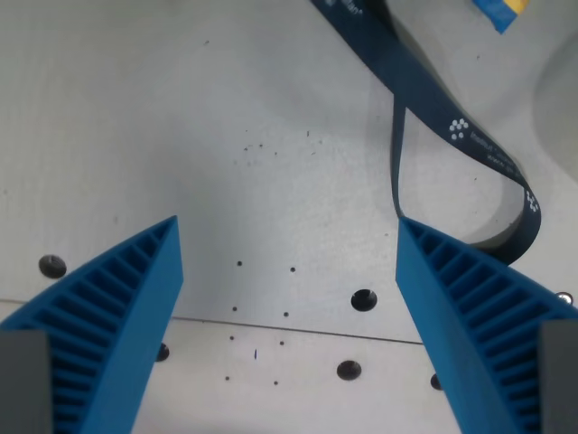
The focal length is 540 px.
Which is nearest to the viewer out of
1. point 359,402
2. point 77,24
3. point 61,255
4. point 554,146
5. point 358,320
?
point 77,24

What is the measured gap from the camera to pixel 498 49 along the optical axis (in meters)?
0.310

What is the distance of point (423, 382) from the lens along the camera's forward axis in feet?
1.342

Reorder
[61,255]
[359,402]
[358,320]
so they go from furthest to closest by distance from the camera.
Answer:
[359,402], [358,320], [61,255]

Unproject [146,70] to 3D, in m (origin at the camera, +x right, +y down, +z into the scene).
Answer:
(-0.082, -0.086, 0.312)

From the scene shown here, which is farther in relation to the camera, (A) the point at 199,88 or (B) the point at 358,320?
(B) the point at 358,320

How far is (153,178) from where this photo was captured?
33.9cm

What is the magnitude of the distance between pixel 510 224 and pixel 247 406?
9.13 inches

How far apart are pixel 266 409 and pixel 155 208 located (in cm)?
18.1

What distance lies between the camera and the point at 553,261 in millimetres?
367

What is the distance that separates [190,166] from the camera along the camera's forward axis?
0.336m

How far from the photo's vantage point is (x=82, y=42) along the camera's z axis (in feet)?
1.000

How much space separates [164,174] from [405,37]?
16.3cm

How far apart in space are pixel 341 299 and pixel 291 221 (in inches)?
2.75

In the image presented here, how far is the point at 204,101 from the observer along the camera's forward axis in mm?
319

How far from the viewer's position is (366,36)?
0.959 feet

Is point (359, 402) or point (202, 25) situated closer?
point (202, 25)

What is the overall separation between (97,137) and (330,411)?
10.30 inches

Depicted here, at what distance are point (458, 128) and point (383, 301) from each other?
13.0 centimetres

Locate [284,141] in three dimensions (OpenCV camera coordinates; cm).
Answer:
(-0.5, -4.9, 33.0)

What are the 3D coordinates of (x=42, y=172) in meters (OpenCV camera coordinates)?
(-0.153, -0.031, 0.337)

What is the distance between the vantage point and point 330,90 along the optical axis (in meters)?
0.317

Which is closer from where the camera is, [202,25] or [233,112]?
[202,25]
